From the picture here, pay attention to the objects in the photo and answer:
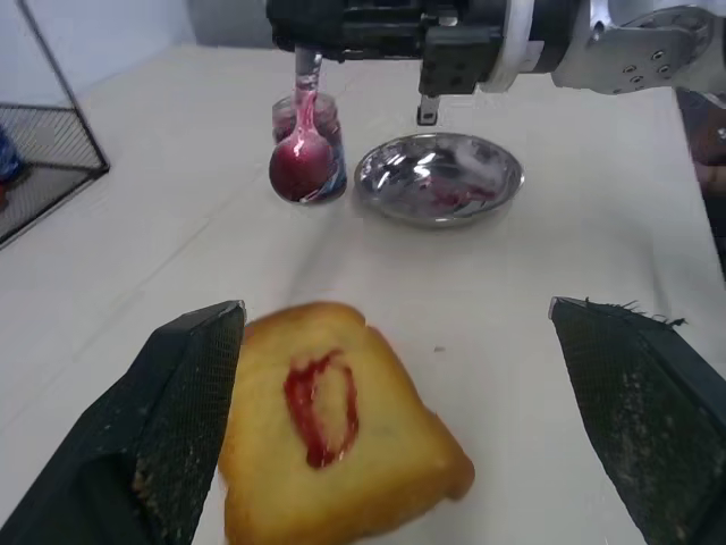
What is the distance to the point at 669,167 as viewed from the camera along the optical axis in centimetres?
40.0

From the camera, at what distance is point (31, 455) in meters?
0.24

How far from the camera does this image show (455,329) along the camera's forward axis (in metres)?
0.28

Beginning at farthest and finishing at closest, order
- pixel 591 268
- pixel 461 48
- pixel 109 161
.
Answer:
pixel 109 161 > pixel 591 268 > pixel 461 48

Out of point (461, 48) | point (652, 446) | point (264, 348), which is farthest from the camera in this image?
point (264, 348)

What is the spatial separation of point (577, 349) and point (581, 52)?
0.580 ft

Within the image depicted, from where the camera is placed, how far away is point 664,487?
6.6 cm

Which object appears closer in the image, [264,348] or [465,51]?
[465,51]

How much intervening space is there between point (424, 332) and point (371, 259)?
7.9 cm

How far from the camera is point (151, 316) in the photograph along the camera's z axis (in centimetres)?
30.9

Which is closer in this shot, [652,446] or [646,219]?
[652,446]

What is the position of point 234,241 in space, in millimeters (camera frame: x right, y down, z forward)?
(-104, -27, 364)

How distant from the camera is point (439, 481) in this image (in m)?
0.20

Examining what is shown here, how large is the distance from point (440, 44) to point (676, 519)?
19.4 centimetres

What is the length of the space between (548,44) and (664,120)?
1.136 feet

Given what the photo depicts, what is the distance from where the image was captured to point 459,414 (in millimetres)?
239

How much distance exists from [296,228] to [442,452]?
0.734ft

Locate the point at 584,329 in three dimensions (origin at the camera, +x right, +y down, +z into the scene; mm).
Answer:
(44, 11, 89)

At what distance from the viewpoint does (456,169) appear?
0.41 m

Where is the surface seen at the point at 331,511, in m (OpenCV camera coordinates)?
(-0.013, 0.101, 0.190)

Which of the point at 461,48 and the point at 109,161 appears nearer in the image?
the point at 461,48

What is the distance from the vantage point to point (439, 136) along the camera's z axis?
421 millimetres

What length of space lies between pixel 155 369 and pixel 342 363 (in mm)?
184
